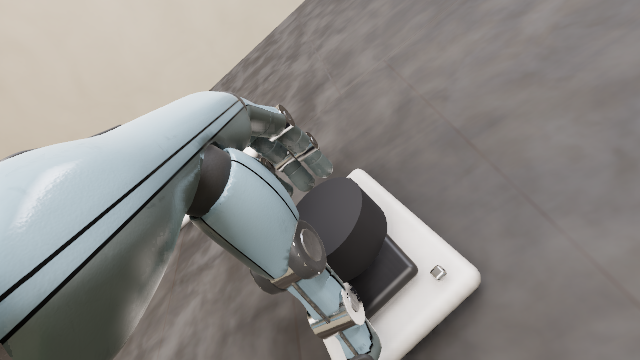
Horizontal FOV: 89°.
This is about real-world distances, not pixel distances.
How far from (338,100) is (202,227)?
0.288 m

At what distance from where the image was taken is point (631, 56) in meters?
0.183

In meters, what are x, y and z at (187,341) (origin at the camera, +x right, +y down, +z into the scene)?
(-0.115, 0.140, 0.286)

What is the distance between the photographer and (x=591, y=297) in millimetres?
134

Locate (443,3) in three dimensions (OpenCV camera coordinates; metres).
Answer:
(0.131, -0.187, 0.348)

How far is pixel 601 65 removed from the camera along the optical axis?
0.191 m

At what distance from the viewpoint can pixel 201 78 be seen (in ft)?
7.156

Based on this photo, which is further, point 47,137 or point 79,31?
point 47,137

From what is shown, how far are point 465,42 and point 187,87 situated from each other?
2.223m

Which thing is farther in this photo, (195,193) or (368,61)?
(368,61)

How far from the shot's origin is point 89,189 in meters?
0.062

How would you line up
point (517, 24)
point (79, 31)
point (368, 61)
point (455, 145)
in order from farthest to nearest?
point (79, 31) → point (368, 61) → point (517, 24) → point (455, 145)

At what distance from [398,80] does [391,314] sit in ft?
0.736

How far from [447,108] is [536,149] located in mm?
79

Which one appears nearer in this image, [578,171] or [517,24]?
[578,171]

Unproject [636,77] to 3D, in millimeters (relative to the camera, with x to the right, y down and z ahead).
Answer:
(168, -54, 174)

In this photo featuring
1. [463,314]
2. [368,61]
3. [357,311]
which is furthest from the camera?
[368,61]

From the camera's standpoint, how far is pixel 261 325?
24.1 centimetres

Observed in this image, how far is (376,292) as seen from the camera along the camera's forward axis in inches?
6.80

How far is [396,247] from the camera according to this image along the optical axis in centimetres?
18.2

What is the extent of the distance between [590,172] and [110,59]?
8.047 feet

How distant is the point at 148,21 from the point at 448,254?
2.284 metres

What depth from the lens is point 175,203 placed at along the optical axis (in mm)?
80
